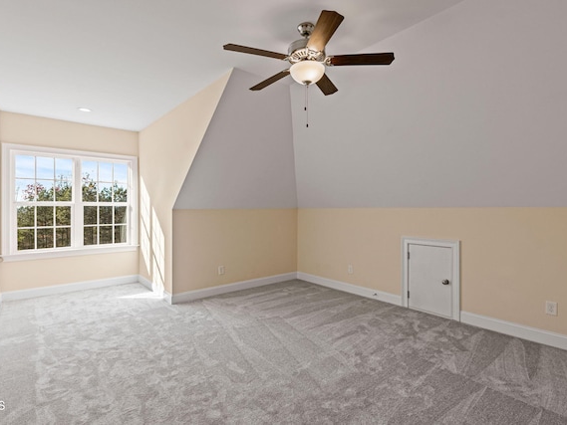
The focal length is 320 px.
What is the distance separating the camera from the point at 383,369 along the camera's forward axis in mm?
2474

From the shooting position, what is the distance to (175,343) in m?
3.00

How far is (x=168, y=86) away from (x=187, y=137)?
0.64 m

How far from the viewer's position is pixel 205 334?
3.19 m

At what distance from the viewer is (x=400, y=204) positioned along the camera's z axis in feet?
13.1

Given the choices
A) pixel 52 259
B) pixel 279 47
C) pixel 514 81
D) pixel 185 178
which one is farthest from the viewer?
pixel 52 259

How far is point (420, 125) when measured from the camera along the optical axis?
10.0 ft

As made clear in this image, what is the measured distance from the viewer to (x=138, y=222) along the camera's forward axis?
5.48 meters

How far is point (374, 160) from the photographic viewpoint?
3.72 meters

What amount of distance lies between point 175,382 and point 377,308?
2512 millimetres

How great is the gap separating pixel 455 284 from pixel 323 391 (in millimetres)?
2155

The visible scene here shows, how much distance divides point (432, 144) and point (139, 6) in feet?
9.02

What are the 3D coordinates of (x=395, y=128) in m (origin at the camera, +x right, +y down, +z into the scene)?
(1.15, -0.86, 3.24)

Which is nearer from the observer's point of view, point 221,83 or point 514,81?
point 514,81

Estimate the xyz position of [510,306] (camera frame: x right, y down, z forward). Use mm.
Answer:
(2268, 934, 3114)

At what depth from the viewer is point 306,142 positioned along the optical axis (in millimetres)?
4209

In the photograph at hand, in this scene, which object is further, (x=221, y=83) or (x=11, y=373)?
(x=221, y=83)

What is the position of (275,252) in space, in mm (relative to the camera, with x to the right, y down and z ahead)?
(-130, 664, 5294)

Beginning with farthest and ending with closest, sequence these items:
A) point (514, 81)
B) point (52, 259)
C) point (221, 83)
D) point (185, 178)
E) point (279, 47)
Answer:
point (52, 259), point (185, 178), point (221, 83), point (279, 47), point (514, 81)

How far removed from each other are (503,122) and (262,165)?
2.80m

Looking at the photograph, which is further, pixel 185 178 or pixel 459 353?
pixel 185 178

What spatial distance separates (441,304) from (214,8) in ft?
12.1

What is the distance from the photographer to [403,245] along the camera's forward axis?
401cm
